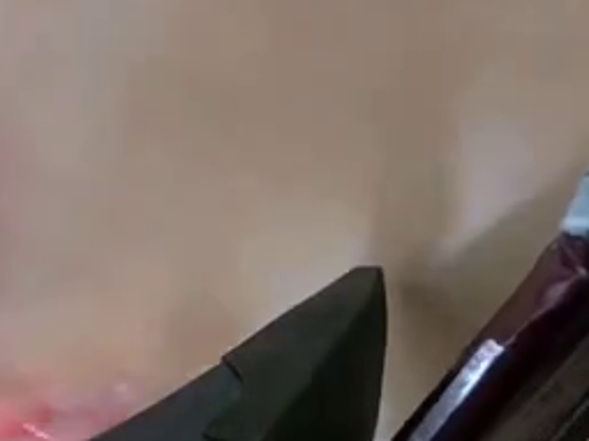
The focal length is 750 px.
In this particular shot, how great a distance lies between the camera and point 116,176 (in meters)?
0.117

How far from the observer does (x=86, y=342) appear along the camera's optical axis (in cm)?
13.4

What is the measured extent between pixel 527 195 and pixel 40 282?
79mm

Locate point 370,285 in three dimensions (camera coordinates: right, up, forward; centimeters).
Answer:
(1.0, -0.8, 9.7)

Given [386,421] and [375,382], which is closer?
[375,382]

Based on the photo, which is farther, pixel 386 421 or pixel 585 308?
pixel 386 421

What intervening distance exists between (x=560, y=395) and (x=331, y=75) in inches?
2.02

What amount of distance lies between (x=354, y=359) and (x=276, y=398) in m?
0.017

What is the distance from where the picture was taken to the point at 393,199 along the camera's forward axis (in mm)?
104

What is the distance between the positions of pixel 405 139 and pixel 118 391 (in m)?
0.070

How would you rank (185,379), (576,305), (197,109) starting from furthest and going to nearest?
1. (185,379)
2. (197,109)
3. (576,305)

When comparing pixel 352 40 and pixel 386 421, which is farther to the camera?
pixel 386 421

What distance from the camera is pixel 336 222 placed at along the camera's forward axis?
4.26 inches

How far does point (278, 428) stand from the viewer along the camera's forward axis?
6.4 centimetres

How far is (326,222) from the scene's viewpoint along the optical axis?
109mm

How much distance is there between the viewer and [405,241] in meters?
0.106

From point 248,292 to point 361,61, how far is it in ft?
0.136

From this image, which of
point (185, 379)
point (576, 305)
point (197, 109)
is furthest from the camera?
point (185, 379)

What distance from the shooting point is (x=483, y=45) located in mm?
90

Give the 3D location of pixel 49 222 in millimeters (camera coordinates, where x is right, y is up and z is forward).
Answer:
(-36, 0, 125)

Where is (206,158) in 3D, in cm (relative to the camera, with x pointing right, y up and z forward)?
(-1.2, 0.9, 11.1)

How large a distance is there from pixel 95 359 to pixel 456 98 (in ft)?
0.252

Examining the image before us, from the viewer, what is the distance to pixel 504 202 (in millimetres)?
98
